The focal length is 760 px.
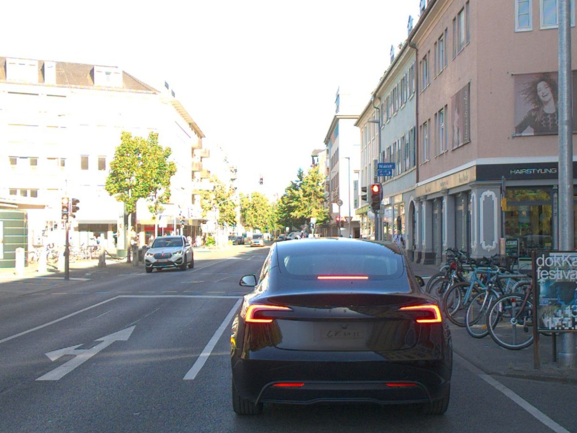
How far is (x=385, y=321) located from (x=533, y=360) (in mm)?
4042

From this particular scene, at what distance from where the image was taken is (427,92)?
36898mm

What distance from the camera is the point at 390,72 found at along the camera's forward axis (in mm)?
47046

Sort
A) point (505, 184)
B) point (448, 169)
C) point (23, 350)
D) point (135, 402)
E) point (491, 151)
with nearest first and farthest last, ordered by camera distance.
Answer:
1. point (135, 402)
2. point (23, 350)
3. point (505, 184)
4. point (491, 151)
5. point (448, 169)

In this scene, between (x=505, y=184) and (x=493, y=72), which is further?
(x=493, y=72)

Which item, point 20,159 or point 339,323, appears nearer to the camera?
point 339,323

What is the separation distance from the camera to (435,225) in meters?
37.2

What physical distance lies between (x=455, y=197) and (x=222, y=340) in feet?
74.6

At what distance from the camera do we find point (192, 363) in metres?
9.09

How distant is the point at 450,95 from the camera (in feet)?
105

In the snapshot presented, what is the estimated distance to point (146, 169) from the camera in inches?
1754

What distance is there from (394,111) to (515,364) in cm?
4059

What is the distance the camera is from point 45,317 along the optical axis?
1499 centimetres

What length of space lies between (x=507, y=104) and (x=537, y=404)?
21.7 m

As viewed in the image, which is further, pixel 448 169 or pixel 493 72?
pixel 448 169

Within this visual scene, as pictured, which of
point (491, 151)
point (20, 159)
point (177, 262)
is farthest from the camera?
point (20, 159)

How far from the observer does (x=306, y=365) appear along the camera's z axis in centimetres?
571

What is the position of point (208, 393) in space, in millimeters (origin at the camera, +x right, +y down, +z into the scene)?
(-793, 1675, 7597)

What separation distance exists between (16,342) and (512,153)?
19984 millimetres

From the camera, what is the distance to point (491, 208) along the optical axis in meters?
26.9

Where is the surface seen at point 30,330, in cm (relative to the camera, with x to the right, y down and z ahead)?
(-440, 185, 1311)

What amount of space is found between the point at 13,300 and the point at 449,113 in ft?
63.3

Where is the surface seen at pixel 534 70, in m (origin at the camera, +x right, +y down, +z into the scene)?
(8.67, -4.91, 26.63)
